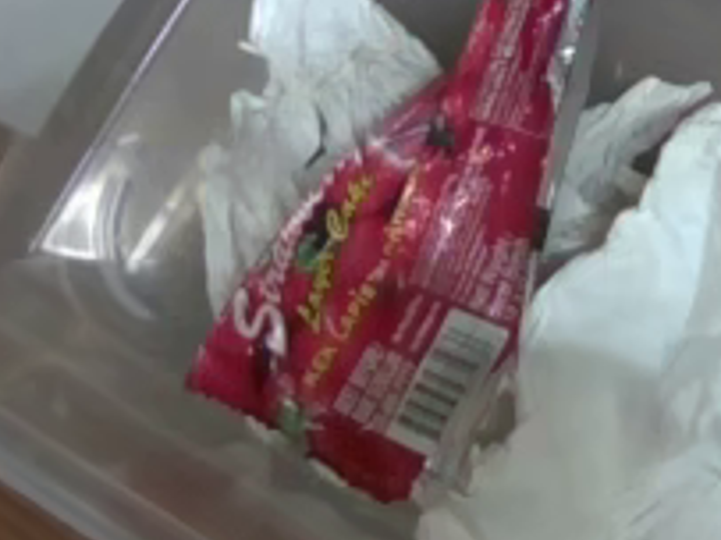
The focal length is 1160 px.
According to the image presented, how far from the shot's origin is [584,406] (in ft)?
0.858

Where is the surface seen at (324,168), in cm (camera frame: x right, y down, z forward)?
(-0.7, -2.5, 28.9)

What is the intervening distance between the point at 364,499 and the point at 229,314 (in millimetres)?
58

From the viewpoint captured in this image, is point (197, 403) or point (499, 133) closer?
point (499, 133)

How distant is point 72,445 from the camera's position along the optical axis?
0.985ft

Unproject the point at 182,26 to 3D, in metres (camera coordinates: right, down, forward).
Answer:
(-0.045, -0.065, 0.321)

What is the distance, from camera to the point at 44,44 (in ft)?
0.943

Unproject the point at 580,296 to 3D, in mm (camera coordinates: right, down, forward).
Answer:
(50, 6, 256)

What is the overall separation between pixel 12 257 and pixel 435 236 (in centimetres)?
11.7

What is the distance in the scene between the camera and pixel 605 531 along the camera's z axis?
0.265 metres

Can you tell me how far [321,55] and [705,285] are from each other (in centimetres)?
11.1

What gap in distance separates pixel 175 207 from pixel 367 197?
2.55 inches

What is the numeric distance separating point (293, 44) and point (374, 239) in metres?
0.058

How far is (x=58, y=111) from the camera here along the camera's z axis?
1.012ft

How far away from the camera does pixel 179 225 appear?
0.317 m

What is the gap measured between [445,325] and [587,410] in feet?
0.124

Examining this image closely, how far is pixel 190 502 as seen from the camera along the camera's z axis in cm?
30.1

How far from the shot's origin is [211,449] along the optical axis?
0.308 metres

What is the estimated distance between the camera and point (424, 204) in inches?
10.63
